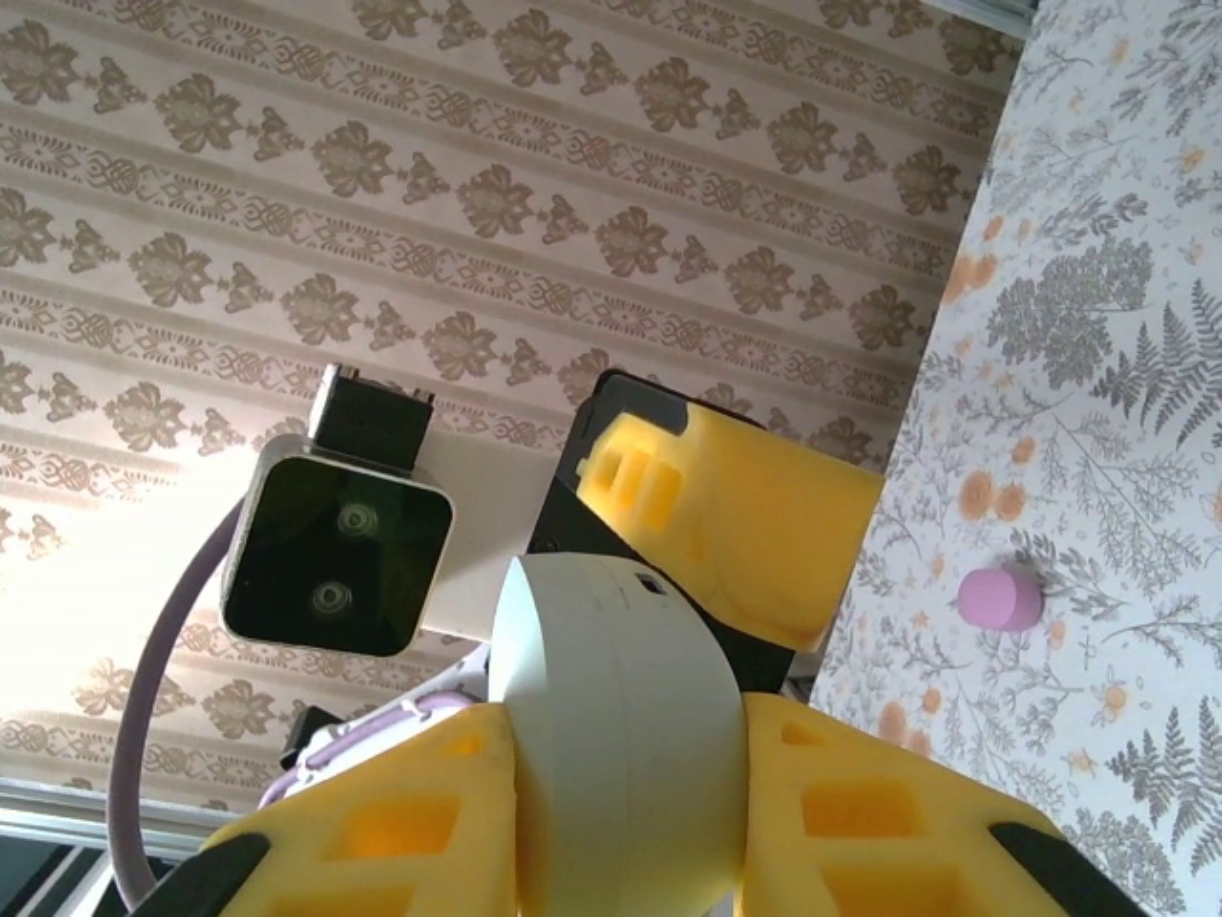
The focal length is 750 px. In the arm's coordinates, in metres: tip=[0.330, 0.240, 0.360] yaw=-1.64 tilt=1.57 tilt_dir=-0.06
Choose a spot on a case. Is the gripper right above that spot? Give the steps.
Case: pixel (621, 717)
Spot straight below the gripper: (626, 742)
Offset right in the image ≈ 0.013 m
Offset up in the image ≈ -0.008 m, ignoring height (the point only appears above the landing spot because of the viewpoint)
Image right, in the arm's axes = (cos(yaw), sin(yaw)) = (cos(-1.64), sin(-1.64)) = (-0.069, -0.998)
Image up, in the arm's axes = (-sin(yaw), cos(yaw)) = (0.998, -0.069)
Move = offset right × image right + offset up × image up = 0.013 × (-0.069, -0.998) + (-0.008) × (0.998, -0.069) = (-0.009, -0.012) m
Target = tip + move = (0.330, 0.240) + (-0.009, -0.012) = (0.321, 0.228) m
Length of the move = √((-0.009)² + (-0.012)²) = 0.015 m
Lined up (within 0.02 m)? 0.015 < 0.02, so yes
